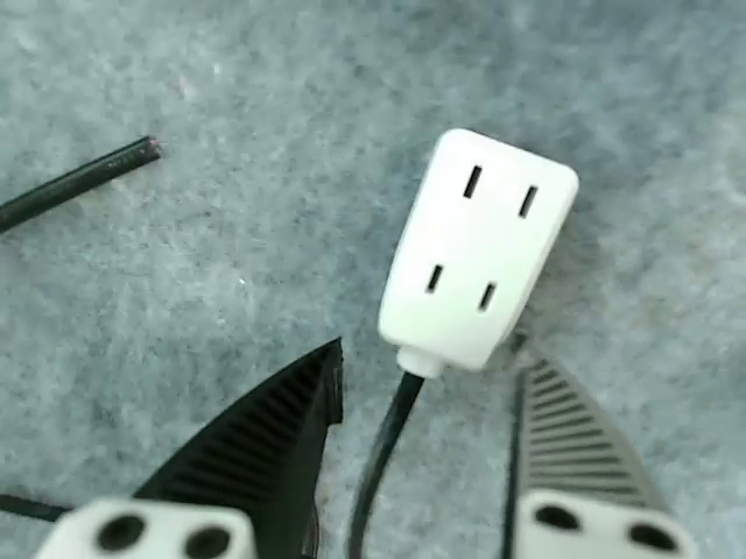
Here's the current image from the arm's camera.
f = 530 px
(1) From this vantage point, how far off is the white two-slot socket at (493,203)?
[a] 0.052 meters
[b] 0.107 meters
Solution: b
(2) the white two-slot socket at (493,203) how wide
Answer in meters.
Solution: 0.030 meters
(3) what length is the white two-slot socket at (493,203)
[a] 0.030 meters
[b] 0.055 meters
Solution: b
